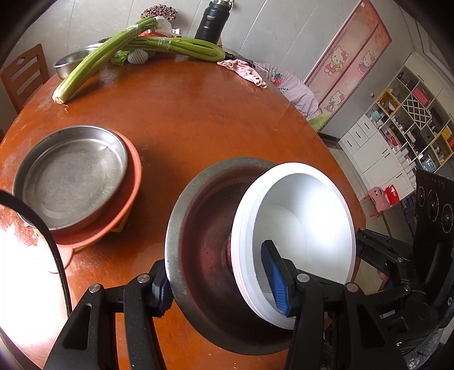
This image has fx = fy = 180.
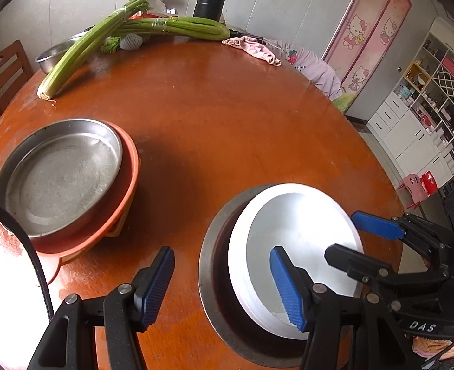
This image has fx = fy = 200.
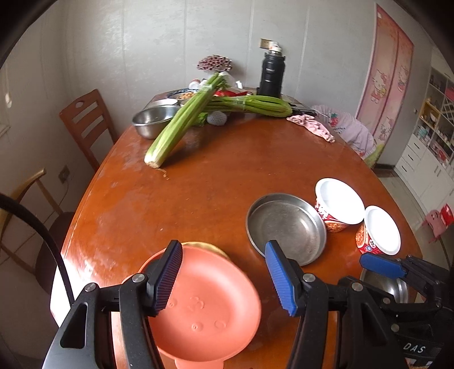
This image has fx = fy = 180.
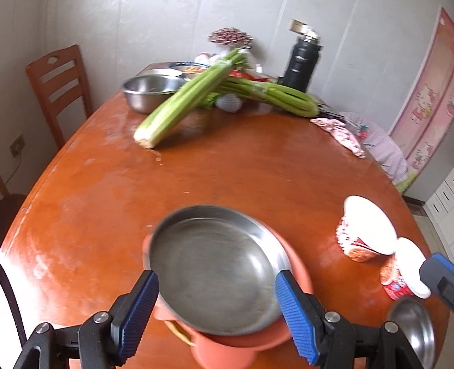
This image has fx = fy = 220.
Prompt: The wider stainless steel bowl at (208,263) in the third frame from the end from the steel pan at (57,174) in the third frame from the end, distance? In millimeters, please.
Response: Just about 160mm.

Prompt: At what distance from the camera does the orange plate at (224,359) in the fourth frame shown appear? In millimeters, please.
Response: 121mm, roughly.

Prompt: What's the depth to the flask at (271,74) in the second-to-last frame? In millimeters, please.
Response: Around 571mm.

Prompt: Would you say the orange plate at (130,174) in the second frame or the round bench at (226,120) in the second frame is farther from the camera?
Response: The round bench, it's more distant.

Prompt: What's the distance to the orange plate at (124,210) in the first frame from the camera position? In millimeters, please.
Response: Maybe 116mm.

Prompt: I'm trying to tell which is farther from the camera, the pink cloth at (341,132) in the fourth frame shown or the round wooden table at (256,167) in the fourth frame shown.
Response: Probably the pink cloth.

